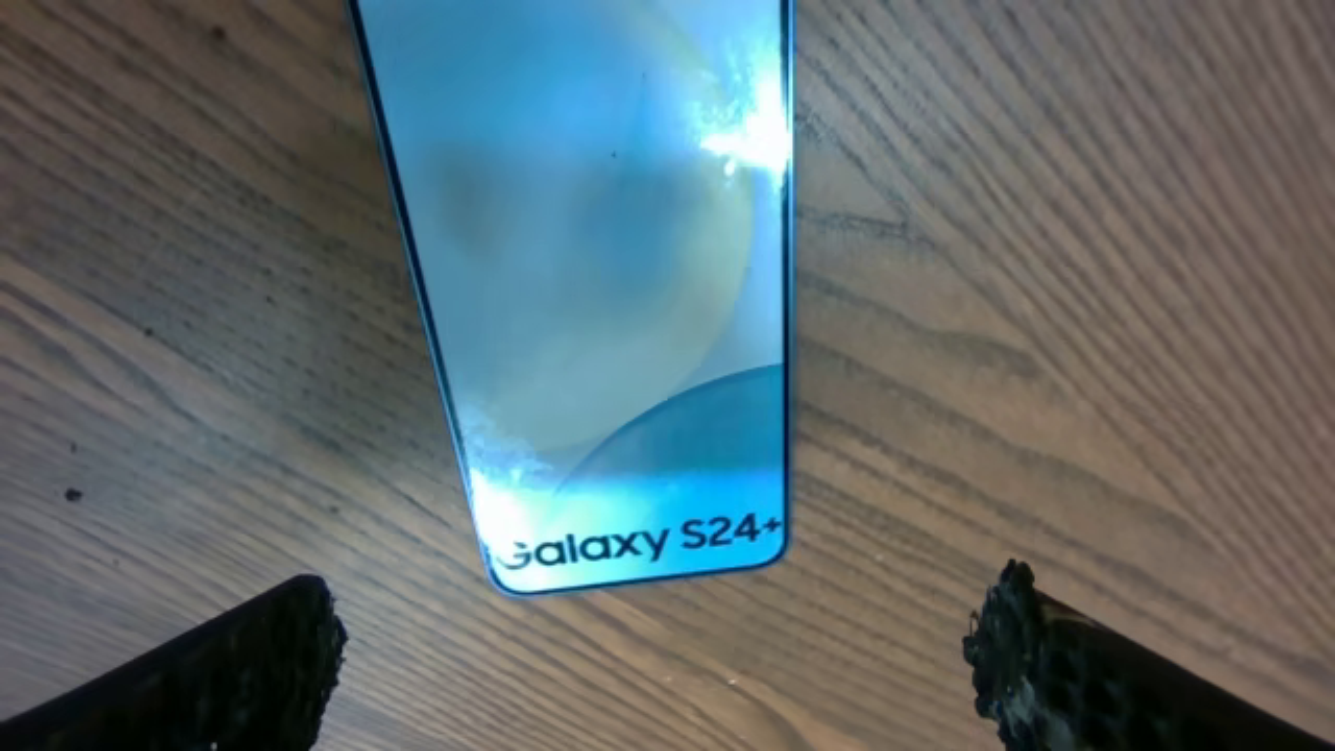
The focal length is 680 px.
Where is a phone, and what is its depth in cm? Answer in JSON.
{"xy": [587, 115], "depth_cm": 12.2}
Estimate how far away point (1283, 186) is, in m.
0.153
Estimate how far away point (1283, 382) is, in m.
0.177
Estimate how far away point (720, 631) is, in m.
0.193
